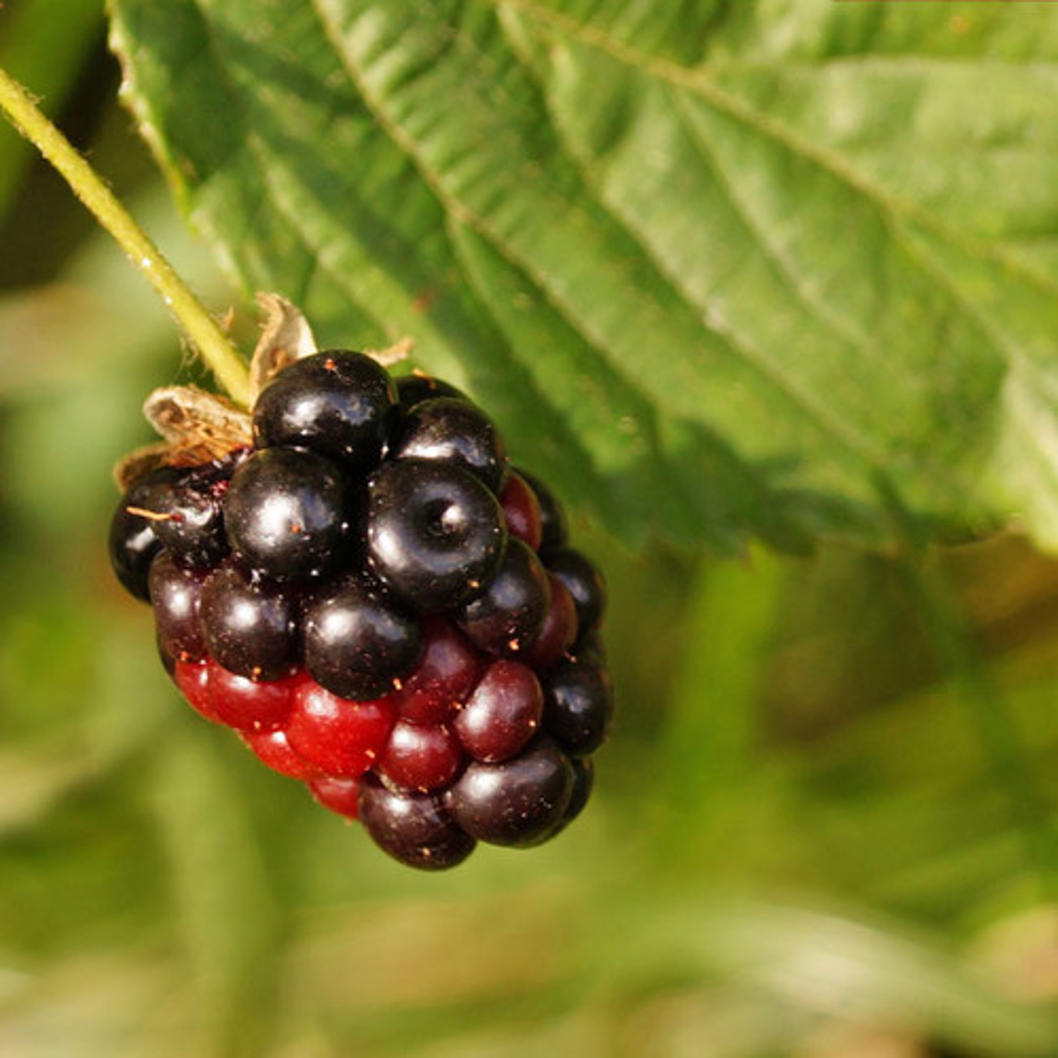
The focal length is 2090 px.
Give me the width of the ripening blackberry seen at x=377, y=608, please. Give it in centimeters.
1.5
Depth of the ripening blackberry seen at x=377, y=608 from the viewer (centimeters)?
7.9
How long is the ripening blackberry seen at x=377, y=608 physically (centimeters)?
2.2
